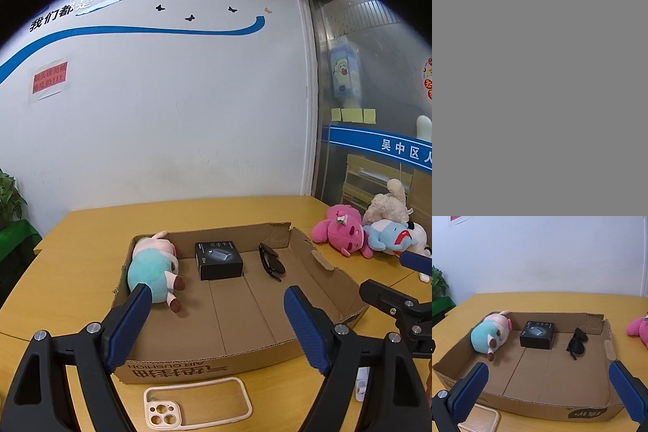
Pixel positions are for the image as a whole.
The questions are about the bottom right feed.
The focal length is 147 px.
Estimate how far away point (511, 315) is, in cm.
54.2
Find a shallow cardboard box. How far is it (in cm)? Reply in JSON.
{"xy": [595, 411], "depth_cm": 20.5}
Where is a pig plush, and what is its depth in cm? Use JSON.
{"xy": [488, 333], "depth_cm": 40.2}
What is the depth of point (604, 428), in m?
0.222
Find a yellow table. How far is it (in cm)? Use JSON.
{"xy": [547, 302], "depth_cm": 81.4}
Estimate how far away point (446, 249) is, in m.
0.945
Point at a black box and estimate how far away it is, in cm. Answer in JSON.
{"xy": [536, 335], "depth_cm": 45.7}
